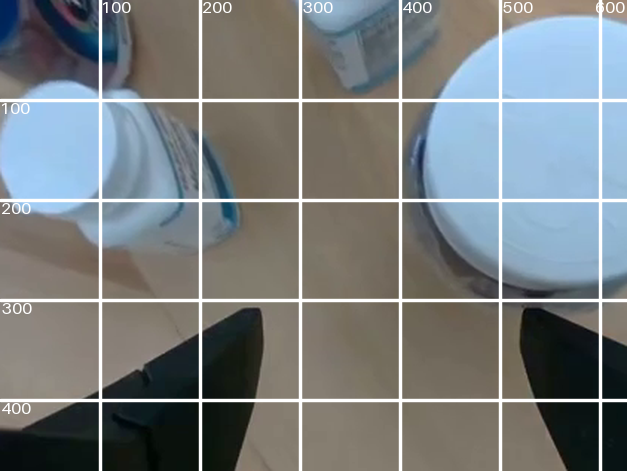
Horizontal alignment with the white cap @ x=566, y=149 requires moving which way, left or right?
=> right
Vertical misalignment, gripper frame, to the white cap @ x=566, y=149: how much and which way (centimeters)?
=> up: 4.2 centimetres
